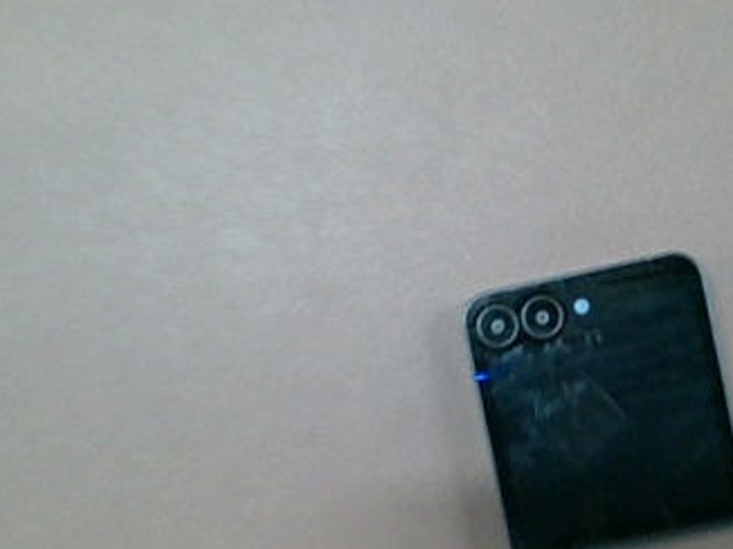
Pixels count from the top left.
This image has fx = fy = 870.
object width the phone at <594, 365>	0.071 meters.
